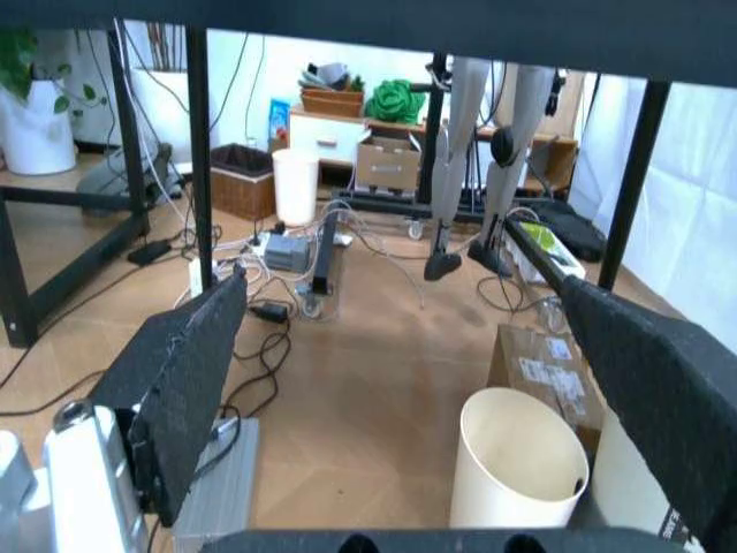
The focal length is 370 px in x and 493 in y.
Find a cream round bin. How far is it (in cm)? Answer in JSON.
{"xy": [518, 472], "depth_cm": 79.1}
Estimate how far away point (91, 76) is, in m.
2.471
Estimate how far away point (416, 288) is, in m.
1.648
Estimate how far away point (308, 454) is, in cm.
95.2
